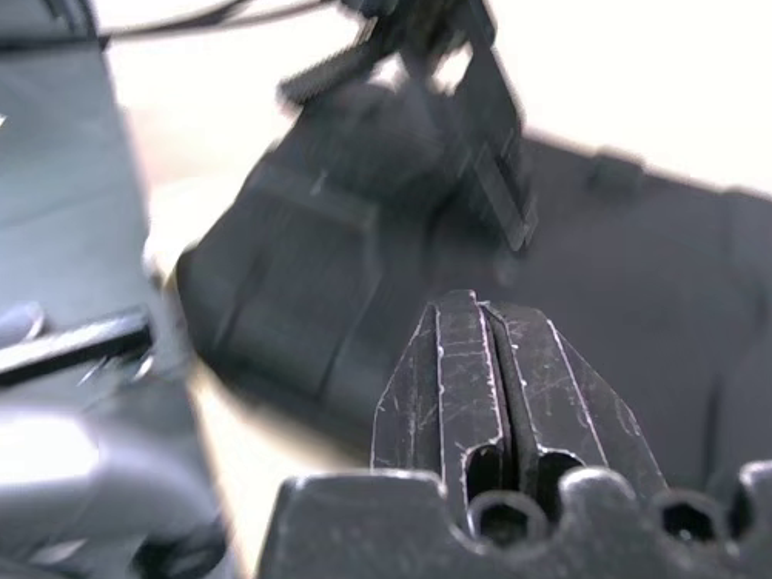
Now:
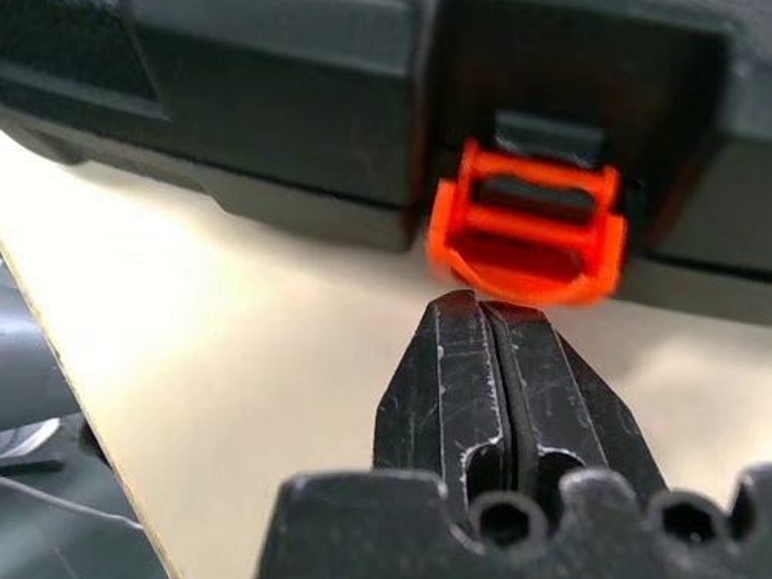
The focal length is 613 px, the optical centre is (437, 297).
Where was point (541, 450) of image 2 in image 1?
on the gripper
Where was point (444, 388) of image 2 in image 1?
on the gripper
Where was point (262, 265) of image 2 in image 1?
hidden
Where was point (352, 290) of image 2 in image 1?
hidden
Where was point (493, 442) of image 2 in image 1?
on the gripper
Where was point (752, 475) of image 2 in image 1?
on the gripper
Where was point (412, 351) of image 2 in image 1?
on the gripper
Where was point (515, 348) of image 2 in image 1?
on the gripper
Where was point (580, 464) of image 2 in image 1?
on the gripper
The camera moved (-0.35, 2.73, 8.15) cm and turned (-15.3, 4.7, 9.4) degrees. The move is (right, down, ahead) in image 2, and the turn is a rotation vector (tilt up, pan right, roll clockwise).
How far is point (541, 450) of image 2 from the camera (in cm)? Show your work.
In image 1: it moves with the camera, so can't triangulate
Depth ≈ 6.1 cm
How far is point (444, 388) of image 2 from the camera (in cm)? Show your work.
In image 1: it moves with the camera, so can't triangulate
Depth ≈ 6.8 cm
